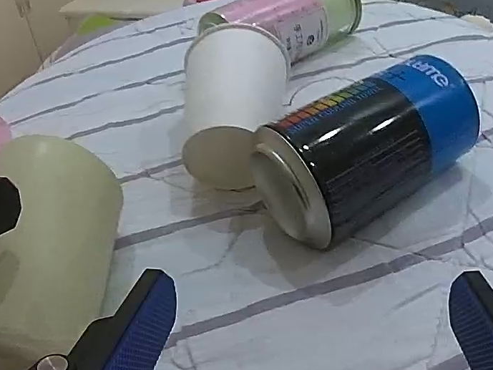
To centre the blue-capped can at x=332, y=165 by trimming the frame, which side should I trim, left or right?
Answer: Left
Which way, left or right in the camera's view, would the white paper cup at x=237, y=68 move if kicked on the side turned toward the blue-capped can at x=332, y=165?
Answer: Left
